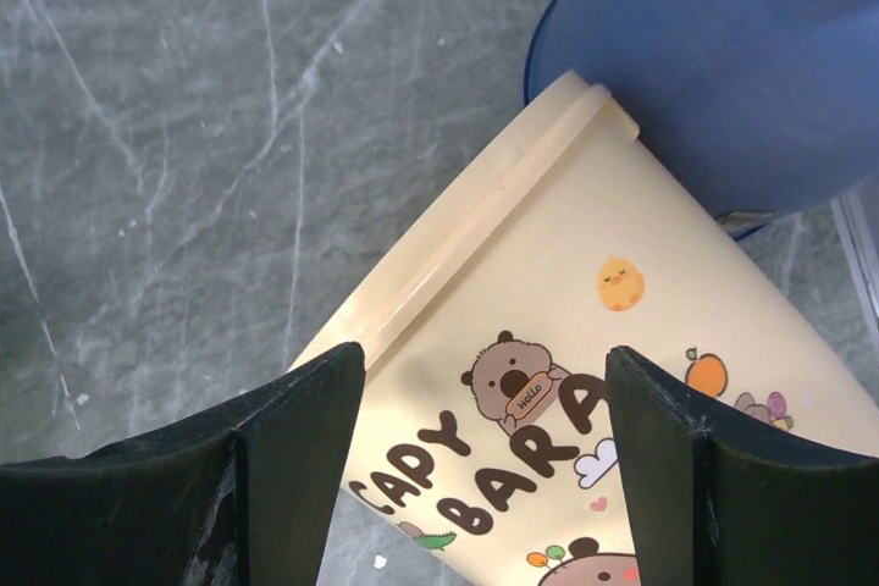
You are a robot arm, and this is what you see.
The fingertips would draw even with the bucket at (562, 261) after a forward move of forty-seven millimetres.
Aligning the TCP with the bucket at (562, 261) requires a shift to the right.
